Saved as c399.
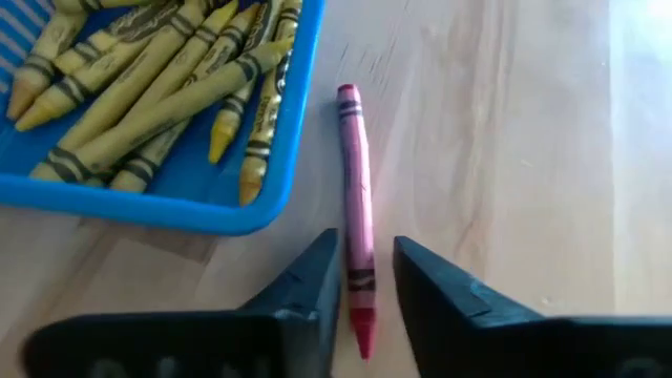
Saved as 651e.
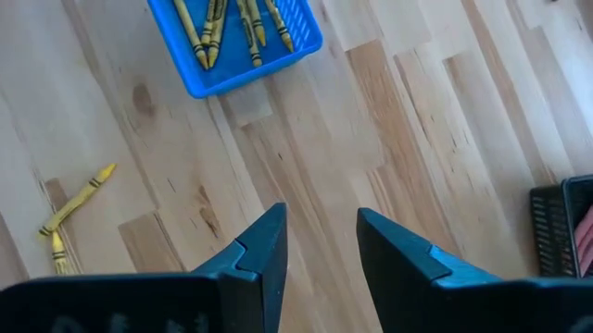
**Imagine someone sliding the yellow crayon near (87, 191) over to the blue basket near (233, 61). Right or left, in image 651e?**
right

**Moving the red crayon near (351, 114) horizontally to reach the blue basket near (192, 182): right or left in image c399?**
left

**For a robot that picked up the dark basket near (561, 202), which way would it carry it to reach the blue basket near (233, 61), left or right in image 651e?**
left

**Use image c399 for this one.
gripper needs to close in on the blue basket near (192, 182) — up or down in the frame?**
up

